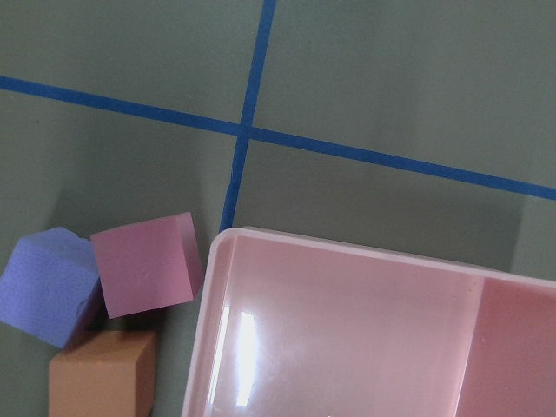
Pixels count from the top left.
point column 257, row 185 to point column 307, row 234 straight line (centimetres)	5.9
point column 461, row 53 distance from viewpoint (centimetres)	33.9
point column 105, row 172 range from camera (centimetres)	32.8
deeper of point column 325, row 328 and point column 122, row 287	point column 325, row 328
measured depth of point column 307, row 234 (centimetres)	34.1
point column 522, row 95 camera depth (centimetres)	34.4
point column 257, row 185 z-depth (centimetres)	33.6
